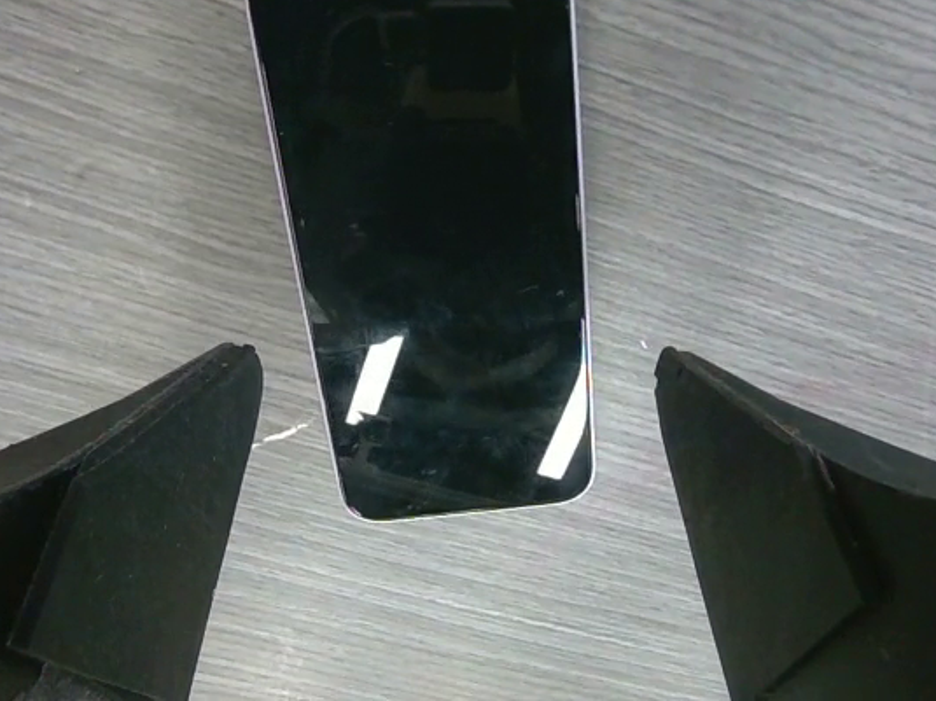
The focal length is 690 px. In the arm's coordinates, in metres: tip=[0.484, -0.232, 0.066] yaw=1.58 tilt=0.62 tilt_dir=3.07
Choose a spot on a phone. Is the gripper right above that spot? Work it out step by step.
Phone: pixel (419, 49)
Where the gripper would land: (449, 312)
Offset right in the image ≈ -0.007 m
Offset up in the image ≈ 0.068 m
Image right, in the arm's axes = (cos(yaw), sin(yaw)) = (cos(1.58), sin(1.58)) = (-0.009, 1.000)
Image up, in the arm's axes = (-sin(yaw), cos(yaw)) = (-1.000, -0.009)
Move = offset right × image right + offset up × image up = -0.007 × (-0.009, 1.000) + 0.068 × (-1.000, -0.009) = (-0.068, -0.008) m
Goal = tip + move = (0.484, -0.232) + (-0.068, -0.008) = (0.416, -0.240) m
Length of the move = √((-0.068)² + (-0.008)²) = 0.068 m
Lined up (within 0.02 m)? 0.068 ≥ 0.02, so no
